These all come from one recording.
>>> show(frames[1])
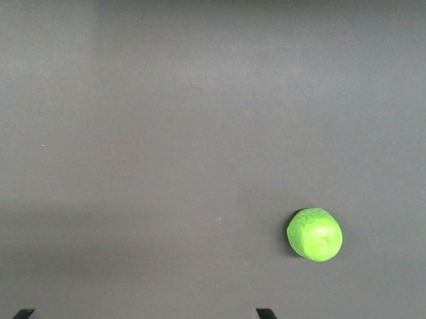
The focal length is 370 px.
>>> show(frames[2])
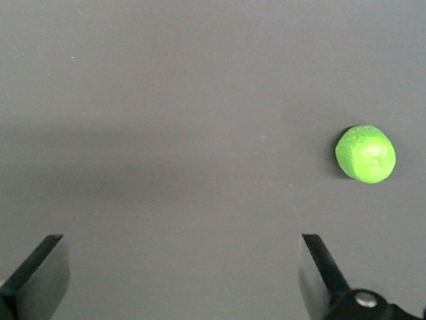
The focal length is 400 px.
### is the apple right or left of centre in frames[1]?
right

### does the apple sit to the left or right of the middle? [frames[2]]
right

